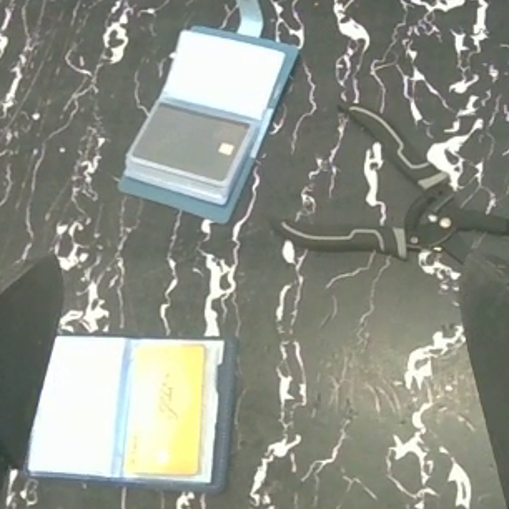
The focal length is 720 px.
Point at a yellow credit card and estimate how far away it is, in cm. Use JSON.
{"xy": [167, 365], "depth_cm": 51.3}
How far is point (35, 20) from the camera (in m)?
0.694
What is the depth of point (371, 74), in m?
0.572
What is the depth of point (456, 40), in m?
0.564
